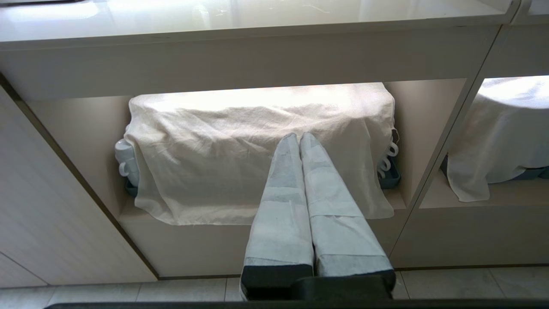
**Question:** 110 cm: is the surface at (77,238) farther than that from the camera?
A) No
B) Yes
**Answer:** A

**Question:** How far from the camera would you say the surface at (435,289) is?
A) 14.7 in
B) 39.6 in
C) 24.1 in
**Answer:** B

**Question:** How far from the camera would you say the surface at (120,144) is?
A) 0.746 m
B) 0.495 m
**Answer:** A

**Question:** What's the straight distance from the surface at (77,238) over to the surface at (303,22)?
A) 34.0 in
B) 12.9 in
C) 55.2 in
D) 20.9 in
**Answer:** A

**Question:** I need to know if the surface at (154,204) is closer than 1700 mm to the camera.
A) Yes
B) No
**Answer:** A

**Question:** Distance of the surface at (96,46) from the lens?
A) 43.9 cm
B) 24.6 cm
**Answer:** A

